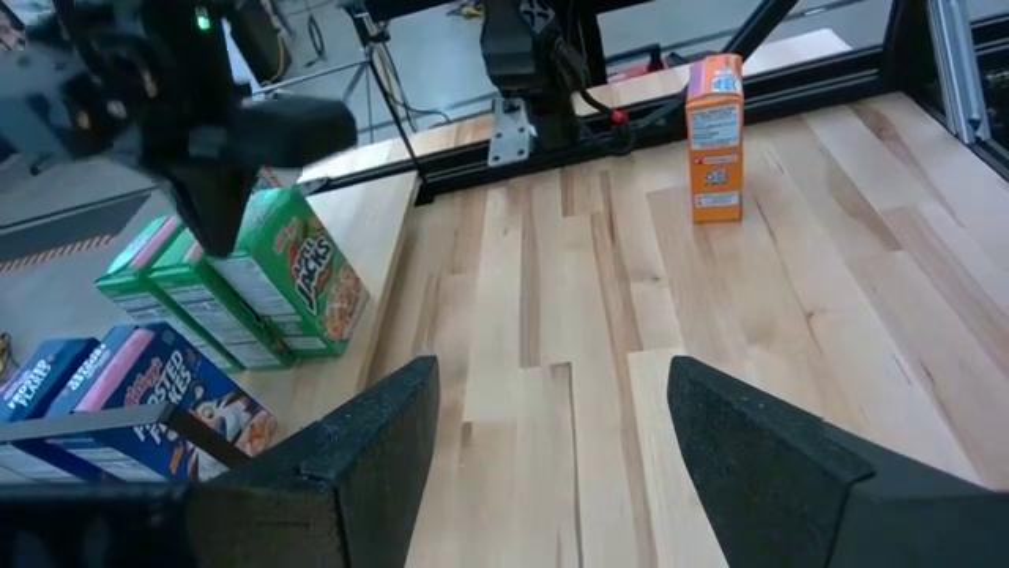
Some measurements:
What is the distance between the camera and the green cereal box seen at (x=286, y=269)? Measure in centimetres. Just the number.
36.6
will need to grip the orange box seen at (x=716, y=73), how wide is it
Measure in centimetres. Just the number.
4.1
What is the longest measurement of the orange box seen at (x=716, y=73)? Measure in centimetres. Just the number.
13.9
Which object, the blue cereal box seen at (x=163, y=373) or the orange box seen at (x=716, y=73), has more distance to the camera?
orange box
